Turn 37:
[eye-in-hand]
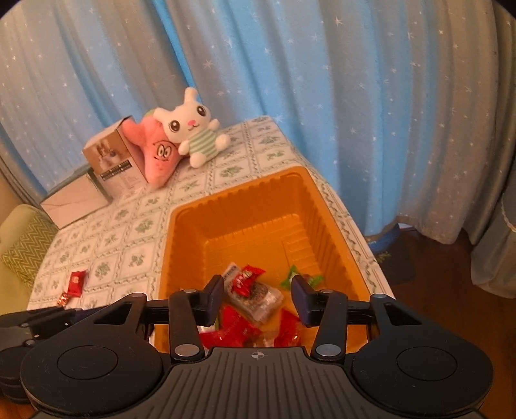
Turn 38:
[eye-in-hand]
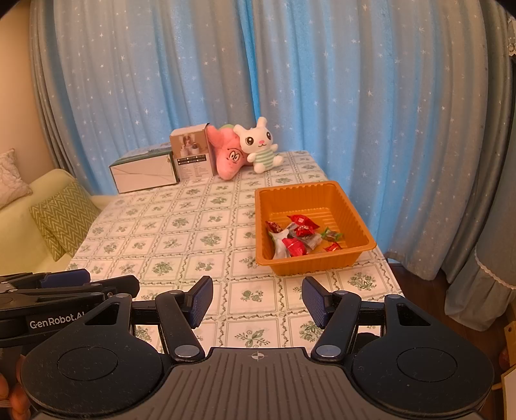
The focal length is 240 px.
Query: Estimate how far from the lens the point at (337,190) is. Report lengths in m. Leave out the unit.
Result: 0.570
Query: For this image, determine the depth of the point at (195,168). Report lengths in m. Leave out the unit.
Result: 0.855
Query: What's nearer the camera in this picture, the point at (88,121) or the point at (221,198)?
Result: point at (221,198)
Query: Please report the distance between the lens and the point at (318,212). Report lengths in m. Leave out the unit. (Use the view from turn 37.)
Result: 0.275
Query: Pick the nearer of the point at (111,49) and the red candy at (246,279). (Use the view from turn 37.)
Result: red candy at (246,279)
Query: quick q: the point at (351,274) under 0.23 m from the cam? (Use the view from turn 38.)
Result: No
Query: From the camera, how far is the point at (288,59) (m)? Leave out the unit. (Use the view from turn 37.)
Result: 0.609
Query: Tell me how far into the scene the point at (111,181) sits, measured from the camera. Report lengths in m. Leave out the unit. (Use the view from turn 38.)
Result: 1.394
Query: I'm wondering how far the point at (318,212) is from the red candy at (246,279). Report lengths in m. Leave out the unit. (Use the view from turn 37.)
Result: 0.113
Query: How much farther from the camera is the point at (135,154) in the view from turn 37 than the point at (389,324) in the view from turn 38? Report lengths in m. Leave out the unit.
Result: 0.510
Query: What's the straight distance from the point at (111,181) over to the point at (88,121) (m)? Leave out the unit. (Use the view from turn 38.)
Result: 0.439
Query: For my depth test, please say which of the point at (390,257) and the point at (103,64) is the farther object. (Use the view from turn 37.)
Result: point at (390,257)
